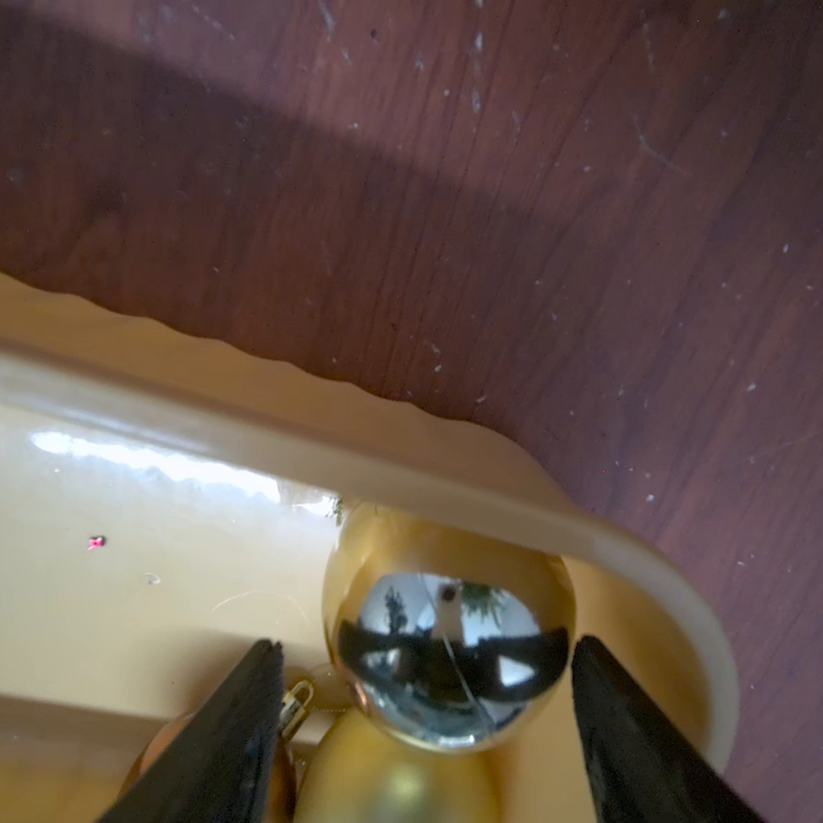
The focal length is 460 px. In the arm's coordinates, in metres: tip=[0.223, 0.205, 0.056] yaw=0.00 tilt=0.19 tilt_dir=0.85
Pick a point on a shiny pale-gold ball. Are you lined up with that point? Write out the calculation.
Shiny pale-gold ball: pixel (449, 628)
Spot straight below the gripper: (433, 667)
Gap right in the picture ≈ 0.002 m
Gap up in the picture ≈ 0.017 m
Picture right, in the arm's axes = (cos(yaw), sin(yaw)) = (cos(0.00), sin(0.00)) = (1.000, 0.000)
Picture up, in the arm's axes = (-sin(yaw), cos(yaw)) = (0.000, 1.000)
Move = gap right × picture right + gap up × picture up = 0.002 × (1.000, 0.000) + 0.017 × (0.000, 1.000) = (0.002, 0.017) m
Goal = tip + move = (0.223, 0.205) + (0.002, 0.017) = (0.225, 0.222) m
Distance to move = √(0.002² + 0.017²) = 0.017 m
Lined up (within 0.02 m)? 0.017 < 0.02, so yes
